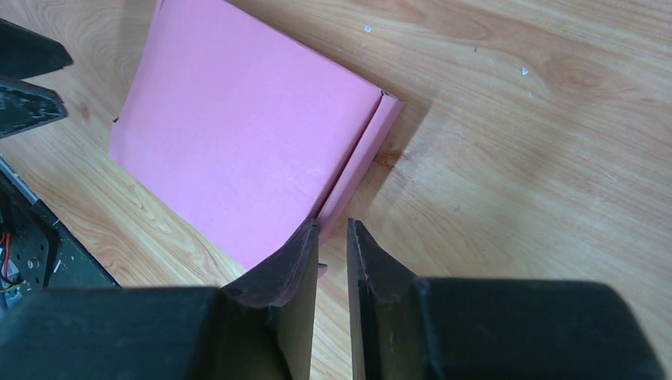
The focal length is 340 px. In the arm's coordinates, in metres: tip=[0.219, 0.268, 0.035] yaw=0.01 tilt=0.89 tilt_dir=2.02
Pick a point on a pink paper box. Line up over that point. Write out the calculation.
Pink paper box: pixel (250, 128)
Going straight down, the gripper lands at: (323, 227)
Gap right in the image ≈ -0.027 m
Gap up in the image ≈ 0.044 m
Image right, in the arm's axes = (cos(yaw), sin(yaw)) = (cos(0.01), sin(0.01)) = (1.000, 0.010)
Image up, in the arm's axes = (-sin(yaw), cos(yaw)) = (-0.010, 1.000)
Move = gap right × image right + gap up × image up = -0.027 × (1.000, 0.010) + 0.044 × (-0.010, 1.000) = (-0.027, 0.044) m
New position = tip + move = (0.219, 0.268) + (-0.027, 0.044) = (0.192, 0.312) m
Distance to move = √((-0.027)² + 0.044²) = 0.052 m
Lined up to begin with (within 0.02 m)? 0.052 ≥ 0.02, so no
